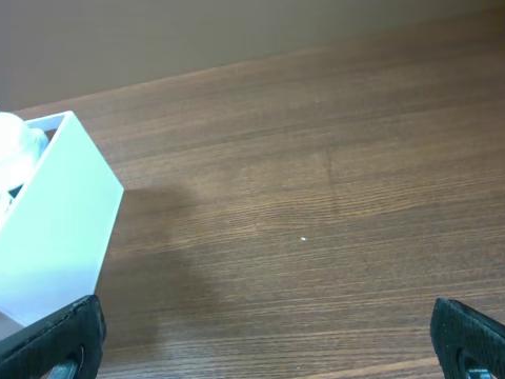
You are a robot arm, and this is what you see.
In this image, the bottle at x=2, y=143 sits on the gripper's left.
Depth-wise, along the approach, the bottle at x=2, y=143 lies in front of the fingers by 174 mm.
